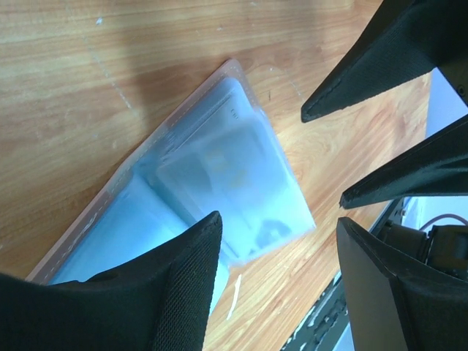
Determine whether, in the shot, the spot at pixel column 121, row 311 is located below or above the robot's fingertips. Below.
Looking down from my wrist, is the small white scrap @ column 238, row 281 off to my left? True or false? True.
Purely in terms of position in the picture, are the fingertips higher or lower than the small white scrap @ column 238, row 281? Higher.
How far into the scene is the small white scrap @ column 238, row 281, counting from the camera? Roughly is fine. About 229 millimetres.
